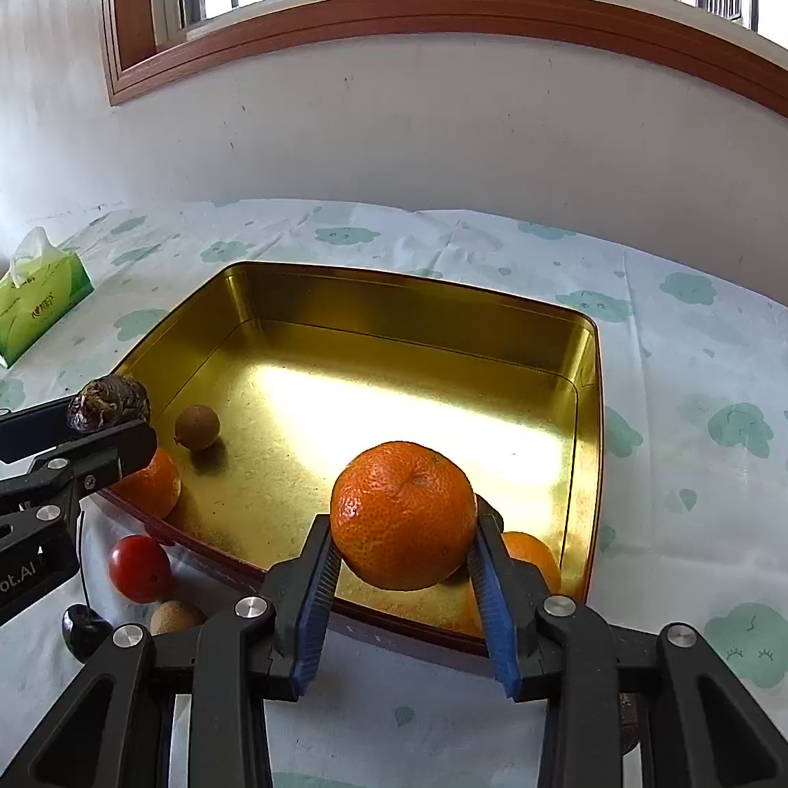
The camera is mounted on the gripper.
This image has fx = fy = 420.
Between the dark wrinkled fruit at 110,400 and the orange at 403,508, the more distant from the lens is the dark wrinkled fruit.
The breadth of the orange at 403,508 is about 0.038 meters.
